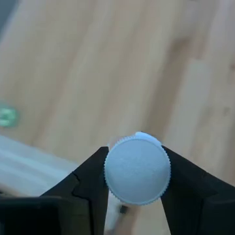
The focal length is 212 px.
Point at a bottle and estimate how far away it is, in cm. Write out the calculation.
Location: (137, 170)
Edges: (123, 138), (151, 202)
Apparent size = sqrt((151 - 123)^2 + (202 - 138)^2) = 70 px
Physical size ≈ 2.6 cm
Depth = focal length * physical size / apparent size = 212 * 2.6 / 70 = 7.9 cm
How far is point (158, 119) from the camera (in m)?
0.346
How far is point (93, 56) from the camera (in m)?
0.226
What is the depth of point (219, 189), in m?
0.062
